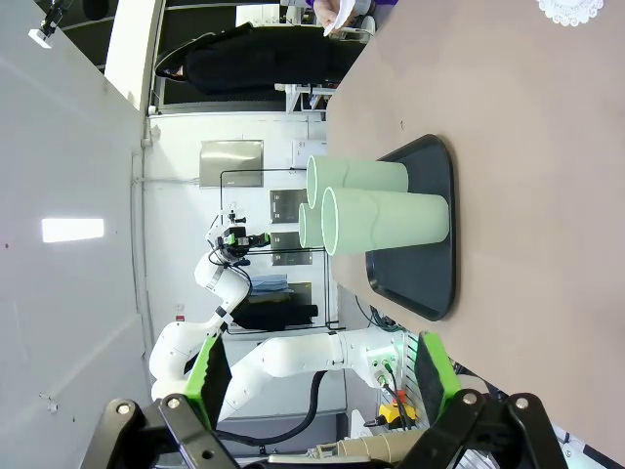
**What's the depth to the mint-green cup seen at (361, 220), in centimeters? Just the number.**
41.3

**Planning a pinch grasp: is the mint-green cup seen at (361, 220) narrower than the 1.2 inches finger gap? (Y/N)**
N

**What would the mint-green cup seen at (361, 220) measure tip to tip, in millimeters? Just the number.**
170

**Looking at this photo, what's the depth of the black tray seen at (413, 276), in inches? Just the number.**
22.1

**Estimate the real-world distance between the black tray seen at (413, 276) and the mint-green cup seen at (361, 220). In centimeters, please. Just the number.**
19.7

